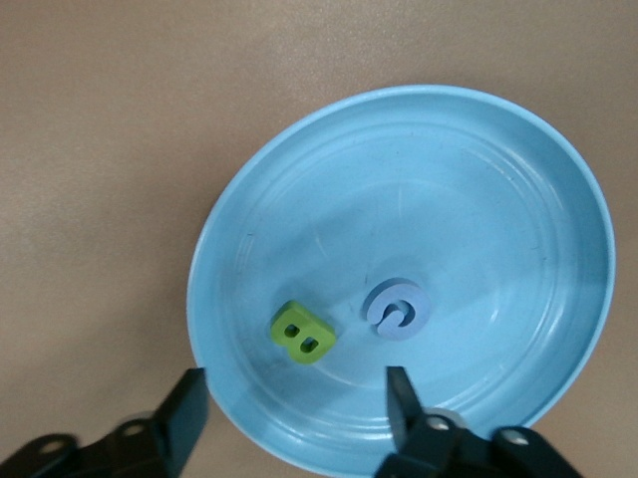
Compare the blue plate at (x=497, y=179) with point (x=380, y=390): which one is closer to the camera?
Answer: The blue plate at (x=497, y=179) is in front.
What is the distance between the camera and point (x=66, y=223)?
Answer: 17.6 centimeters from the camera.
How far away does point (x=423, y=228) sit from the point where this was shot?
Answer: Depth: 18.6 centimeters.
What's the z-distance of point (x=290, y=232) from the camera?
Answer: Its depth is about 18.1 centimeters.
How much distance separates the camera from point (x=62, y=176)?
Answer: 17.0 centimeters.
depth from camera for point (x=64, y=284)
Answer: That's 18.5 centimeters.
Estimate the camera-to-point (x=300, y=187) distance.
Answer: It's roughly 17.3 centimeters from the lens.
